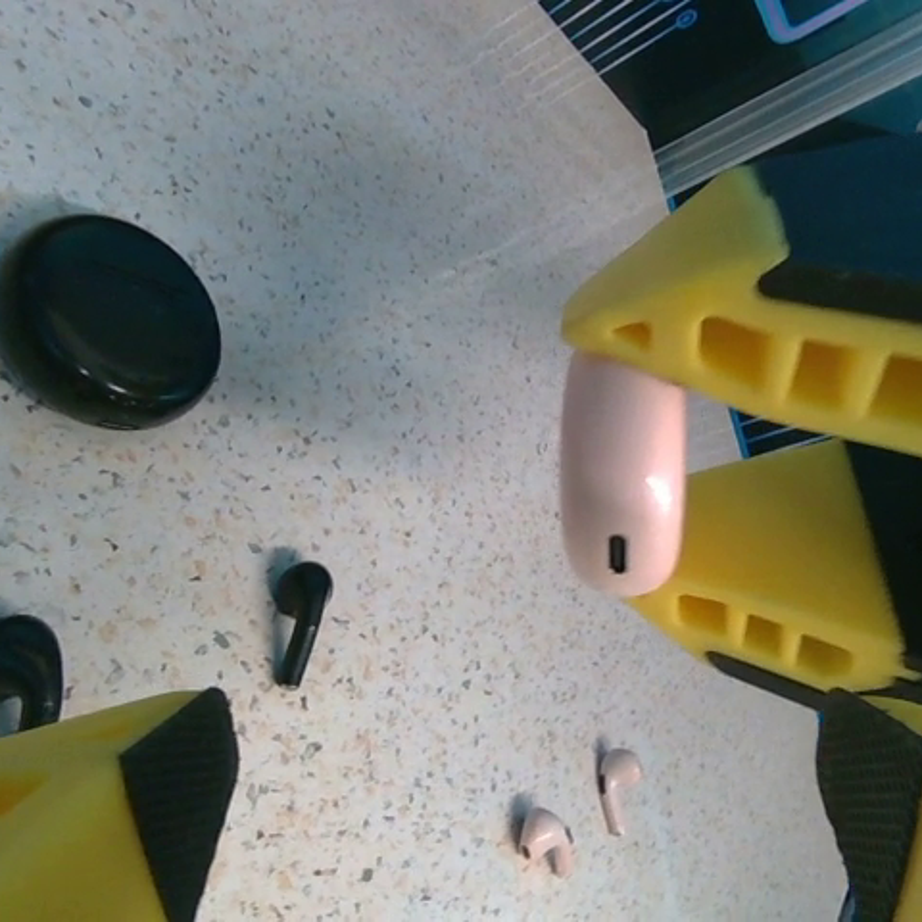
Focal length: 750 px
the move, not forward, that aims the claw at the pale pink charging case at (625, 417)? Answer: Adjust 1.4 centimetres to the right and 2.7 centimetres up.
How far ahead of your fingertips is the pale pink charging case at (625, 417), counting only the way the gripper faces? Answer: Around 3.7 centimetres to go.
